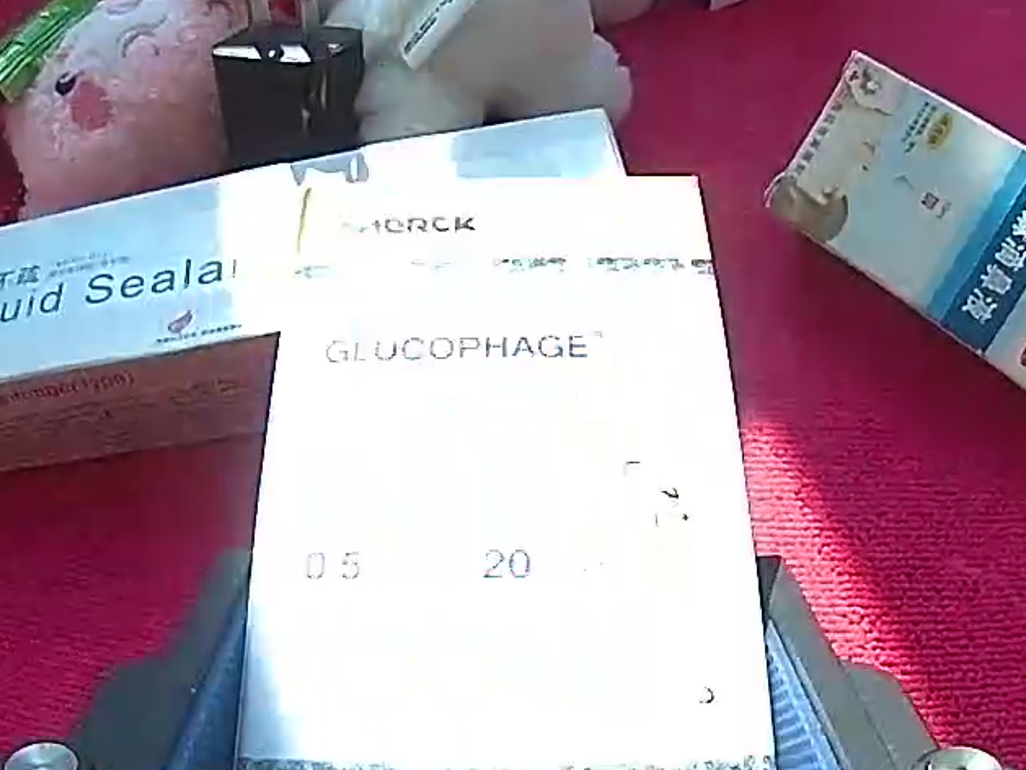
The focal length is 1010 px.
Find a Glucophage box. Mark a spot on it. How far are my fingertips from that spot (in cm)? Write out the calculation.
Where the fingertips would meet: at (505, 616), depth: about 12.9 cm
Glucophage box: at (509, 579), depth: about 10.2 cm
Ahead = object depth - fingertip depth = 10.2 - 12.9 = -2.7 cm
Right of the fingertips: about 0.0 cm
Down from the fingertips: about -1.2 cm
Straight-line distance = sqrt(ahead^2 + right^2 + down^2) = sqrt((-2.7)^2 + 0.0^2 + (-1.2)^2) = 3.0 cm
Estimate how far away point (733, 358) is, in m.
0.188
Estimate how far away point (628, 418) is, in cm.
11.3
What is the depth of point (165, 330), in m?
0.170
